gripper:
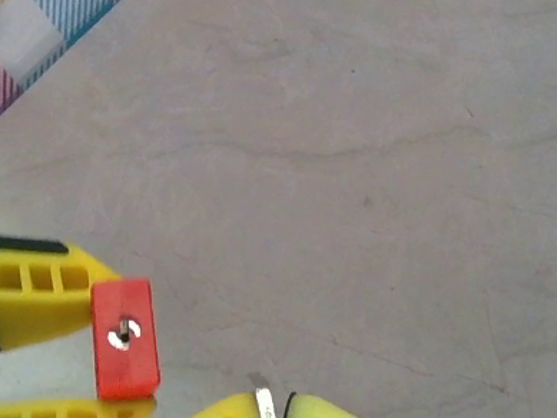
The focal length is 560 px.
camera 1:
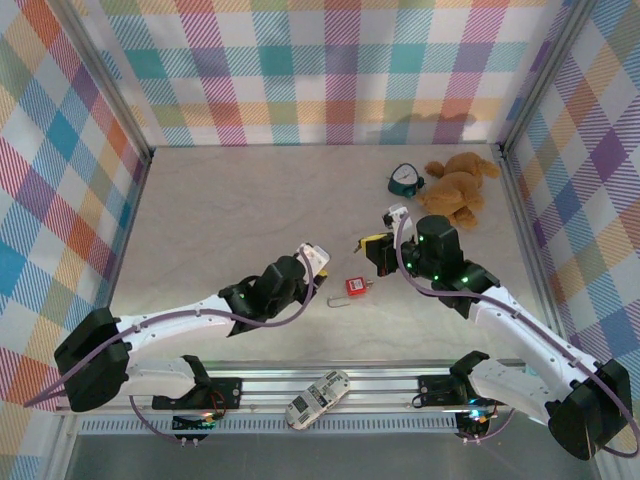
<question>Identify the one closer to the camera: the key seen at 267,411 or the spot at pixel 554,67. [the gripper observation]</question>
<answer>key seen at 267,411</answer>
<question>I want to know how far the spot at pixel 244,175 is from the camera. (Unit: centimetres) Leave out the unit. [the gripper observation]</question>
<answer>45.3</answer>
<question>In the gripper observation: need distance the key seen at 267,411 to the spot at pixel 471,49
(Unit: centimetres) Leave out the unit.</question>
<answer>42.1</answer>
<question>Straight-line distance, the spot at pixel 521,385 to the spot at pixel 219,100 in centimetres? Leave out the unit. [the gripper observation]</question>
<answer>35.1</answer>
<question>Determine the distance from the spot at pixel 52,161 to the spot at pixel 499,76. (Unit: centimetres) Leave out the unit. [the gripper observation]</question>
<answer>42.4</answer>
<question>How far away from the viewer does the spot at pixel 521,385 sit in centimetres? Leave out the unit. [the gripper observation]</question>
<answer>28.8</answer>
